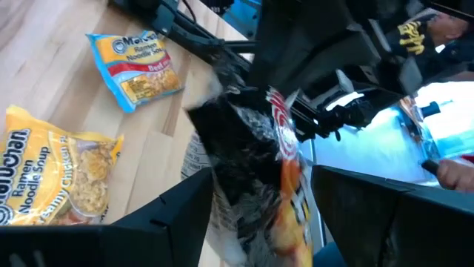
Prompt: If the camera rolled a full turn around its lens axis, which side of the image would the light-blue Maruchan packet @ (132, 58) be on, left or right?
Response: left

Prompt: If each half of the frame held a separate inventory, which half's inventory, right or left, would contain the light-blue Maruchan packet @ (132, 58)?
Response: left

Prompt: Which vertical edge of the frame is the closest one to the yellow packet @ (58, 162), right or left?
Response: left

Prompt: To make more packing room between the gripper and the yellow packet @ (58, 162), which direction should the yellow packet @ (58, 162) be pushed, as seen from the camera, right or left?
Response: left

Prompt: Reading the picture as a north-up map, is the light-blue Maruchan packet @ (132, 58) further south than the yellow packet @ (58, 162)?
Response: no

